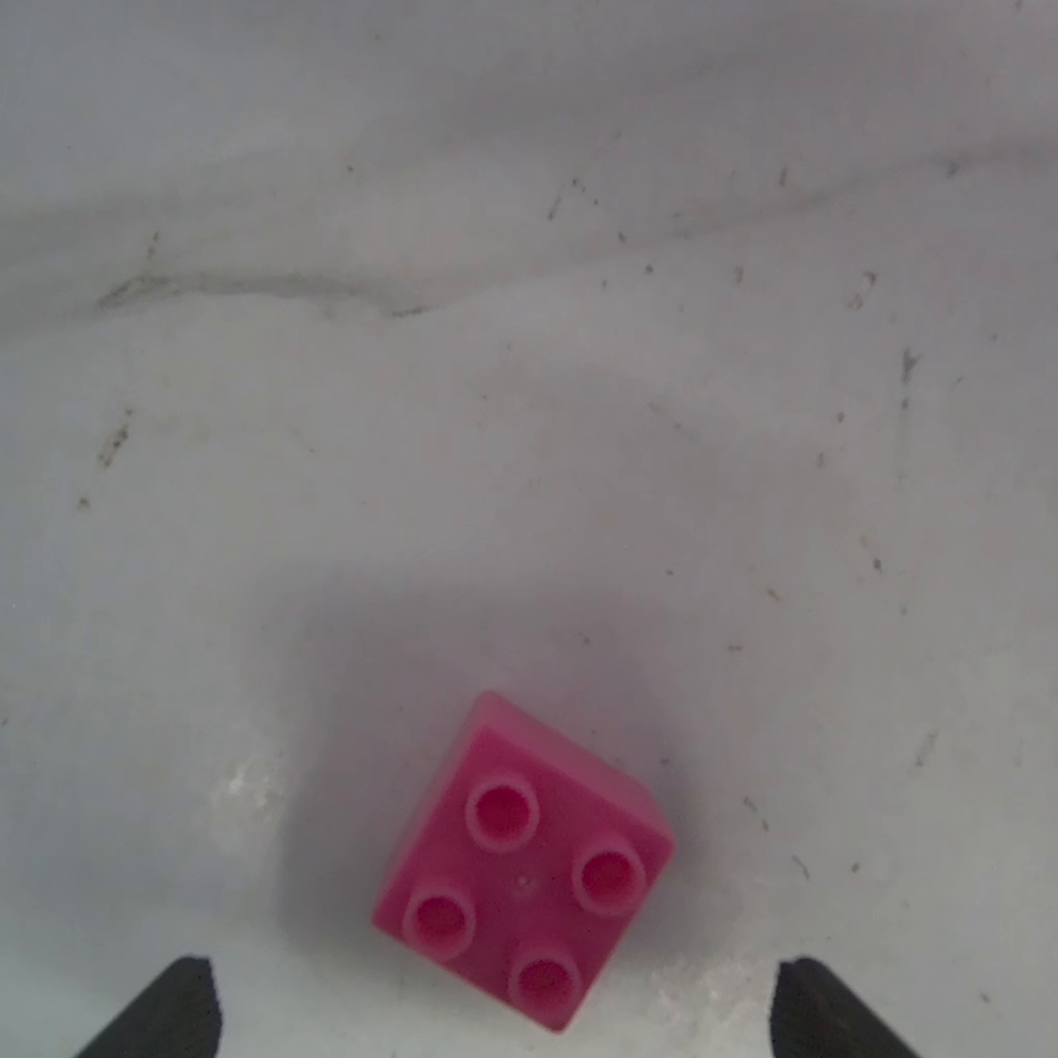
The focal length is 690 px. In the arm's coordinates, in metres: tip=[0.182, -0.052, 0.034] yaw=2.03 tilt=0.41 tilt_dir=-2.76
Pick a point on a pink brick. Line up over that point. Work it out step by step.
Pink brick: pixel (521, 863)
Spot straight below the gripper: (506, 1000)
Gap right in the image ≈ 0.002 m
Gap up in the image ≈ 0.019 m
Image right, in the arm's axes = (cos(yaw), sin(yaw)) = (cos(2.03), sin(2.03)) = (-0.443, 0.896)
Image up, in the arm's axes = (-sin(yaw), cos(yaw)) = (-0.896, -0.443)
Move = gap right * image right + gap up * image up = 0.002 * (-0.443, 0.896) + 0.019 * (-0.896, -0.443) = (-0.018, -0.007) m
New position = tip + move = (0.182, -0.052) + (-0.018, -0.007) = (0.164, -0.059) m
Length of the move = sqrt((-0.018)^2 + (-0.007)^2) = 0.019 m
Lined up before moving (within 0.02 m)? 0.019 < 0.02, so yes
